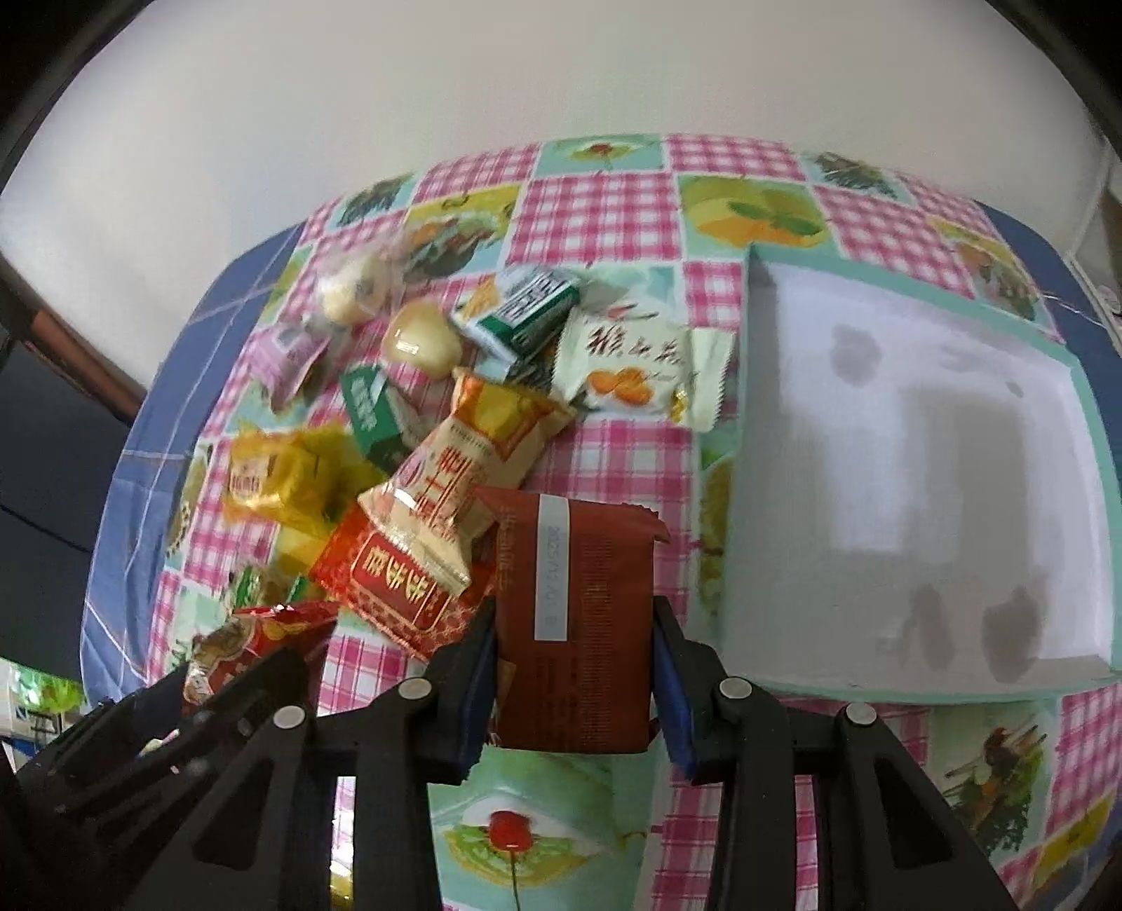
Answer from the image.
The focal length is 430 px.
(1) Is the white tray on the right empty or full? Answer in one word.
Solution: Empty
(2) Before I do anything, I need to know how wide the dark brown packet located at (572, 617) is. (Unit: mm)
Solution: I'd say 39 mm.
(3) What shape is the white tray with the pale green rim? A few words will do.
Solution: Roughly rectangular
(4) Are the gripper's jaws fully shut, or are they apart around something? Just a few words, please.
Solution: Apart, holding a packet
(5) Tell me which of the yellow wrapped cake located at (281, 477) and the dark brown packet located at (572, 617) sits nearer to the lens.
Solution: The dark brown packet is closest.
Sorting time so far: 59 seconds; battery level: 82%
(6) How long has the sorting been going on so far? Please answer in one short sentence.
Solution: The sorting has been going on for 59 seconds.
